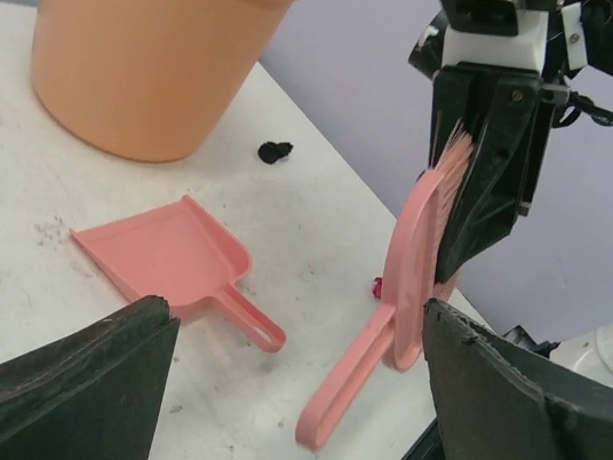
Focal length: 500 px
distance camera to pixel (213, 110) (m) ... 0.552
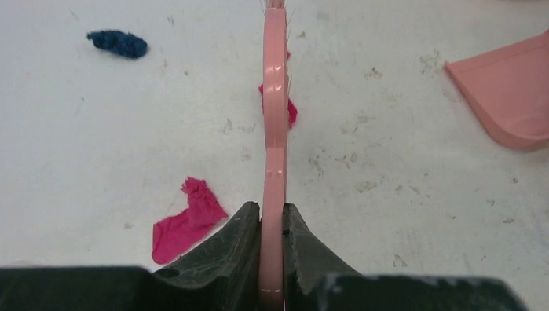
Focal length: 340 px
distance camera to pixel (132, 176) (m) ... 0.347
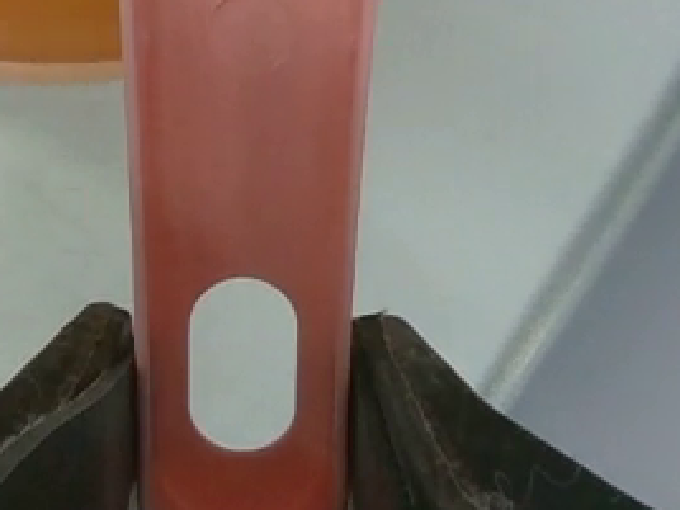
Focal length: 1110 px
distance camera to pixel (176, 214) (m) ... 0.119
